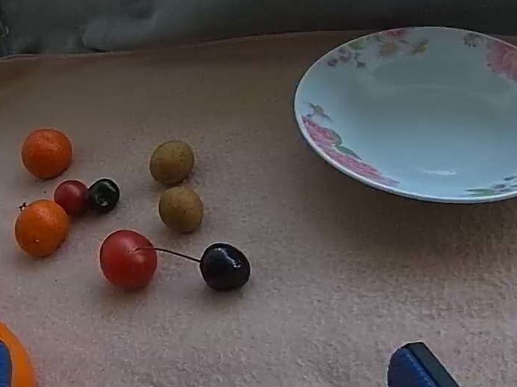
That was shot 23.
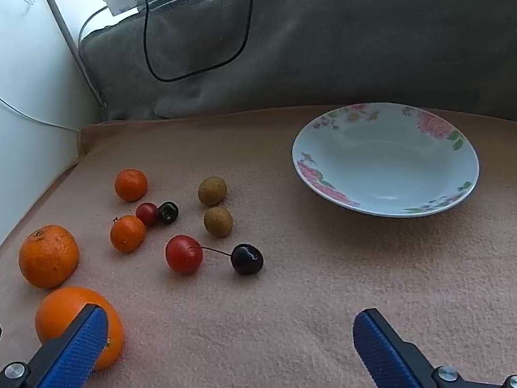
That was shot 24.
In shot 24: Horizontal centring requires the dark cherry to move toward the right.
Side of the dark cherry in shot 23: left.
